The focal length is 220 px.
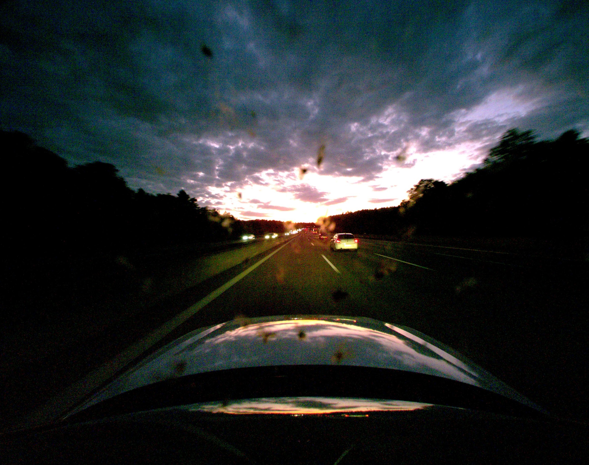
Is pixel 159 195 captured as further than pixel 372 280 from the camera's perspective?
Yes

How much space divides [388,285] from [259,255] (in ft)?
33.5

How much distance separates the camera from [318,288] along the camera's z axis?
5.81 meters

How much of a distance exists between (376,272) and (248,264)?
5.85 metres

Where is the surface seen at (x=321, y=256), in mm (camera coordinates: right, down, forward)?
(1374, 1520, 13357)

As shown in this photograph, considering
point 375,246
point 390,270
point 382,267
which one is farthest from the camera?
point 375,246

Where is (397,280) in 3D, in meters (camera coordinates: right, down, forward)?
(2.97, 1.44, 6.60)

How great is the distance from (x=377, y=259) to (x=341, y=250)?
5869 mm

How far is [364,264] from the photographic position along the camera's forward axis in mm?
9946

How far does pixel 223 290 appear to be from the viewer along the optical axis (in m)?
5.75

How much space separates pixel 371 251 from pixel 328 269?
8.12m

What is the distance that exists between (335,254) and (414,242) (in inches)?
612

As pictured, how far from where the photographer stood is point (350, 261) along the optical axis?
1102 centimetres

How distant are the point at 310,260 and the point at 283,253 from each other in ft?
15.5

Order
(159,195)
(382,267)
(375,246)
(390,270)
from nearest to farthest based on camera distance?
(390,270) < (382,267) < (375,246) < (159,195)

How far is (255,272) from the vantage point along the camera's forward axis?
8.39 m

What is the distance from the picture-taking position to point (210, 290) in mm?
5833

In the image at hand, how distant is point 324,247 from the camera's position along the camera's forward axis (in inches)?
827

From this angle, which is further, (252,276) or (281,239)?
(281,239)

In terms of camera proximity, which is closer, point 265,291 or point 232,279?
point 265,291

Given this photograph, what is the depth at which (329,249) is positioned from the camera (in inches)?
742

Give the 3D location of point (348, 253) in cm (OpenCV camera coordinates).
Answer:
(341, 152, 1501)

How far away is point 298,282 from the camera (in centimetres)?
647
